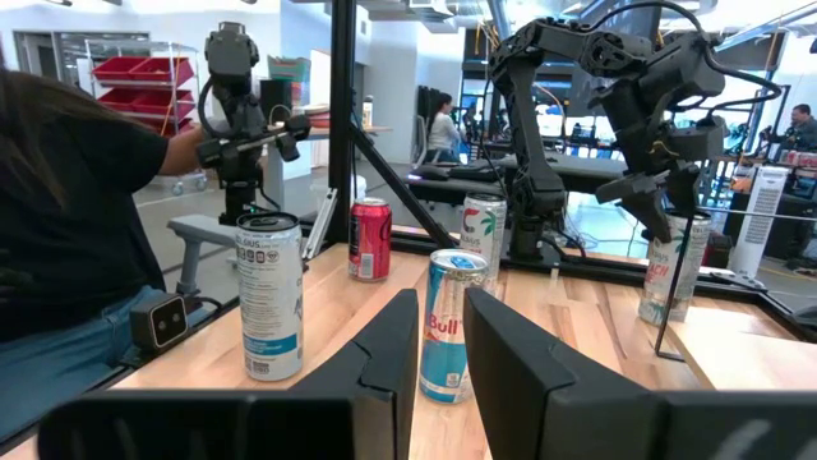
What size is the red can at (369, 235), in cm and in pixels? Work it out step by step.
Real size ≈ 12.4 cm
Edge pixels: (368, 280), (371, 197)
Size in pixels = √((371 − 368)² + (280 − 197)²) = 83 px
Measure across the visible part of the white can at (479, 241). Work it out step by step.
Real size ≈ 5.6 cm
Edge pixels: (460, 240), (502, 244)
Size in pixels = √((502 − 460)² + (244 − 240)²) = 42 px
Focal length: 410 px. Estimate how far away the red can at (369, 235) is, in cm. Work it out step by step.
Distance = focal length × real size / size in pixels = 410 × 12.4 / 83 = 61.3 cm
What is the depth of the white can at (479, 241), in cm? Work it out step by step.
Distance = focal length × real size / size in pixels = 410 × 5.6 / 42 = 54.7 cm
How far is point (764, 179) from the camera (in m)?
3.109
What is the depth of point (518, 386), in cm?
6.7
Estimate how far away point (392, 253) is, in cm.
76.2
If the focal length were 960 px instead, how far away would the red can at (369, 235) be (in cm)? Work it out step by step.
Distance = focal length × real size / size in pixels = 960 × 12.4 / 83 = 143.4 cm
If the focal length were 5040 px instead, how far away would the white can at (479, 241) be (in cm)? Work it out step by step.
Distance = focal length × real size / size in pixels = 5040 × 5.6 / 42 = 672.0 cm
